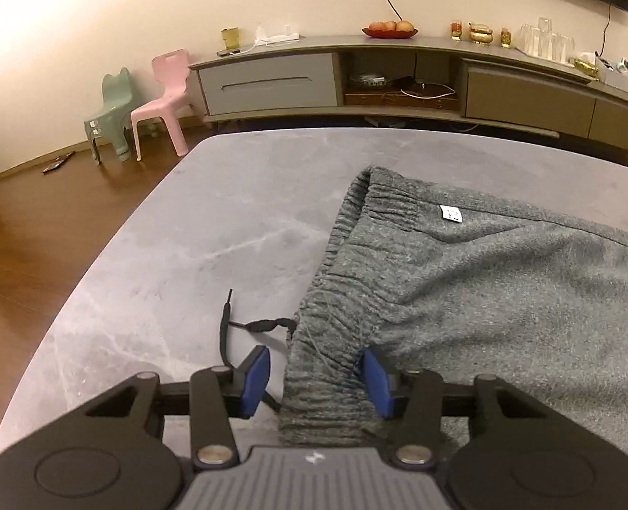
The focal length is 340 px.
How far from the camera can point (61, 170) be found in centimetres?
176.8

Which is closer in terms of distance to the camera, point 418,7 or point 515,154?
point 515,154

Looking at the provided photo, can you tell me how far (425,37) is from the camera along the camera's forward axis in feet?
3.880

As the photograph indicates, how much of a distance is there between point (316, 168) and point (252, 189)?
0.066 metres

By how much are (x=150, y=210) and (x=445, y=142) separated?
0.324 metres

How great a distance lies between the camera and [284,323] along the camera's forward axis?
19.2 centimetres

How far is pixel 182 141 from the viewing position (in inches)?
56.45

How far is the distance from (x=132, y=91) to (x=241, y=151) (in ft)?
5.518

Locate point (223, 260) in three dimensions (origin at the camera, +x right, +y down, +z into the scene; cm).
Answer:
(-6.6, 0.4, 24.4)

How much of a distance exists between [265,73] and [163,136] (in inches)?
32.97

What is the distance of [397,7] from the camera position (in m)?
1.166

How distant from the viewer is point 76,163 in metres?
1.785

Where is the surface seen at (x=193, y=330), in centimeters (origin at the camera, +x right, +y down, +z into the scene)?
(-7.6, 4.6, 20.0)

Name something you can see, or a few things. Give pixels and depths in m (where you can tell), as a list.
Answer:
- long low grey sideboard [404, 77]: 1.311 m
- grey fleece garment [471, 297]
- grey marble-patterned table [143, 279]: 0.241 m
- grey trousers [516, 288]

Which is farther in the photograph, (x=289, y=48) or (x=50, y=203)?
(x=50, y=203)

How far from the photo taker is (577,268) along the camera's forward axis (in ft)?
0.564

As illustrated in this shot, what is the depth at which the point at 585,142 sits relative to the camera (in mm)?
1058

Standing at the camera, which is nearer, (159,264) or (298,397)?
(298,397)
